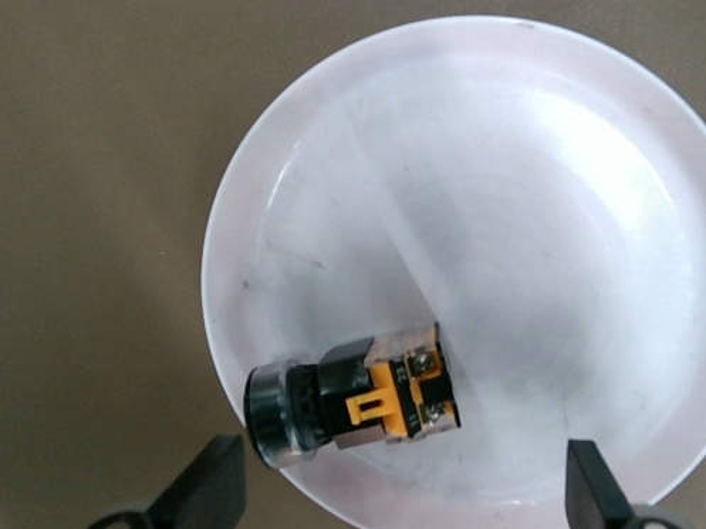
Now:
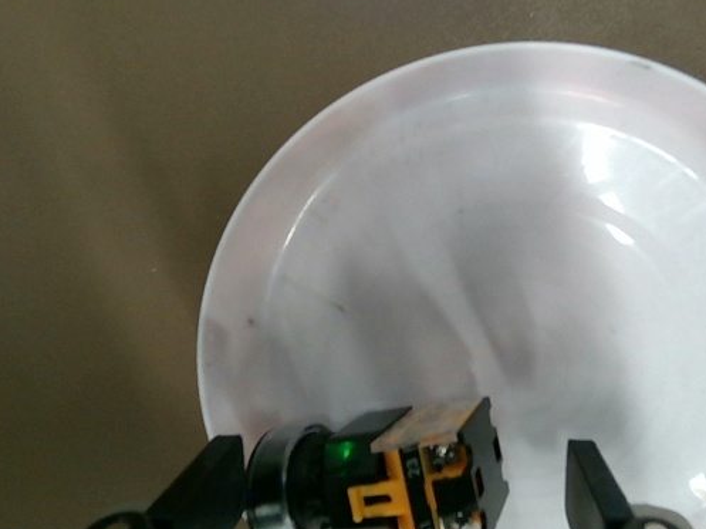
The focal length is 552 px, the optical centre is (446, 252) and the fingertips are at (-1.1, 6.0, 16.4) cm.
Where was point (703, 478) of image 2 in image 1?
[641, 374]
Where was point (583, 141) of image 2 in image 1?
[498, 97]
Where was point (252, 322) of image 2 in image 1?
[246, 284]
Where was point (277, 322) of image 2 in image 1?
[267, 282]
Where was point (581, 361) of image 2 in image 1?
[524, 285]
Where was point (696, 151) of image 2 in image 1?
[591, 93]
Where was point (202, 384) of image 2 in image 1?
[210, 338]
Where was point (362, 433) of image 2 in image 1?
[345, 357]
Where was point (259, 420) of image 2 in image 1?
[260, 365]
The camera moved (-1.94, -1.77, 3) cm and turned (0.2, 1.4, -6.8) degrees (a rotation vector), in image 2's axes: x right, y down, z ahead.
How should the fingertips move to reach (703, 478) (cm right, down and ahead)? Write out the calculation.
In image 1: (641, 374)
Lens distortion: small
Corrected for the turn = (641, 374) rotated by (-0.2, -1.4, 6.8) degrees = (610, 396)
Disparity in x = 610 - 703 = -93 px
Pixels from centre = 610 - 446 = 164 px
Depth = (focal length * move right - pixels from centre * move ahead) / disparity = (552 * (-1.94) - 164 * 3) / (-93) = (-1070.88 - 492) / (-93) = -1562.88 / (-93) = 16.8 cm
Right of the camera = (x - centre x) * depth / focal length = (703 - 446) * 16.8 / 552 = 7.8 cm
Down from the camera = (y - centre y) * depth / focal length = (478 - 252) * 16.8 / 552 = 6.9 cm
Offset = (right, down, depth) - fingertips = (7.8, 6.9, 16.8) - (-1.1, 6.0, 16.4) = (8.9, 0.9, 0.4) cm
Would closing now pinch that exact spot? no
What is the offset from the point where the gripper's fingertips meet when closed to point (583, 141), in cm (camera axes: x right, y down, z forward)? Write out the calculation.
In image 1: (498, 97)
Lens distortion: small
Corrected for the turn = (498, 97) rotated by (-0.2, -1.4, 6.8) degrees = (502, 106)
Disparity in x = 502 - 583 = -81 px
Pixels from centre = 502 - 446 = 56 px
Depth = (focal length * move right - pixels from centre * move ahead) / disparity = (552 * (-1.94) - 56 * 3) / (-81) = (-1070.88 - 168) / (-81) = -1238.88 / (-81) = 15.3 cm
Right of the camera = (x - centre x) * depth / focal length = (583 - 446) * 15.3 / 552 = 3.8 cm
Down from the camera = (y - centre y) * depth / focal length = (141 - 252) * 15.3 / 552 = -3.1 cm
Offset = (right, down, depth) - fingertips = (3.8, -3.1, 15.3) - (-1.1, 6.0, 16.4) = (4.9, -9.1, -1.1) cm
Would closing now pinch that exact spot? no
